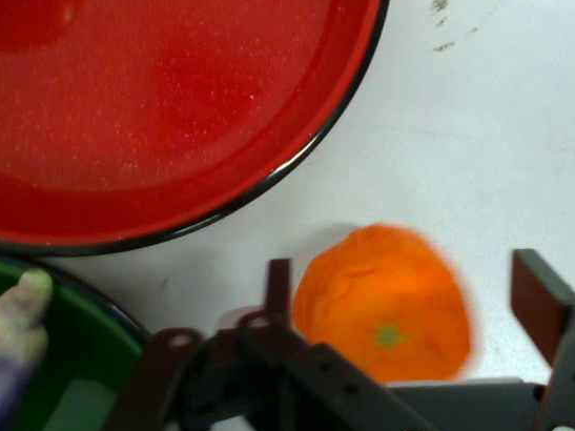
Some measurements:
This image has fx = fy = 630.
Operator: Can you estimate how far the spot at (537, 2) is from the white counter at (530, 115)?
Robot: ~0.053 m
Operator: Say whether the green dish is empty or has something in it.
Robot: The green dish has something in it.
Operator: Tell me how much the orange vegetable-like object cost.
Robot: I can't tell what it cost from a photo.
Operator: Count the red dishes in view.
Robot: one red dish
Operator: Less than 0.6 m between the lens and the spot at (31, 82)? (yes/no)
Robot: yes
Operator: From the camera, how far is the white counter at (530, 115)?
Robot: The depth is 0.281 m.
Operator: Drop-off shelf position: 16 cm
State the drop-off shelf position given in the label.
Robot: The drop-off shelf position is 16 cm.
